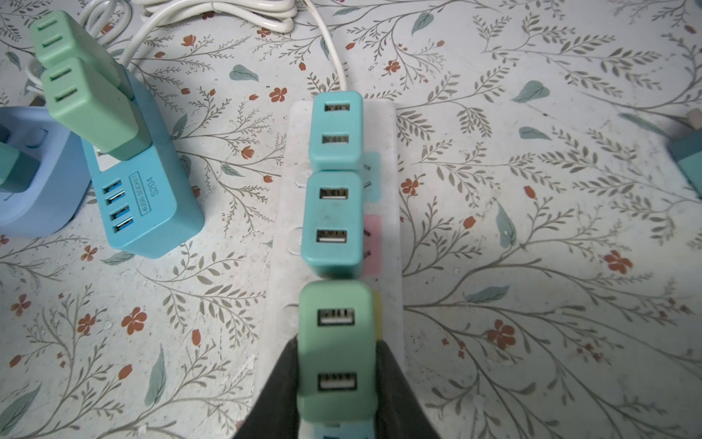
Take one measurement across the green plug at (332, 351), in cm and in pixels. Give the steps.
Physical size: about 2.5 cm
Edge pixels: (298, 352), (375, 350)
Apparent size = sqrt((375 - 298)^2 + (352 - 350)^2) = 77 px
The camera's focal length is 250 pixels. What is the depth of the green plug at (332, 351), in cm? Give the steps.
Distance = focal length * physical size / apparent size = 250 * 2.5 / 77 = 8.1 cm
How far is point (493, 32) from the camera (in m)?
0.229
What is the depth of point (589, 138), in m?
0.188
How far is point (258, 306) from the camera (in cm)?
16.9
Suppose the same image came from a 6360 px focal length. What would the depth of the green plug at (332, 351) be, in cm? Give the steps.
Distance = focal length * physical size / apparent size = 6360 * 2.5 / 77 = 206.5 cm
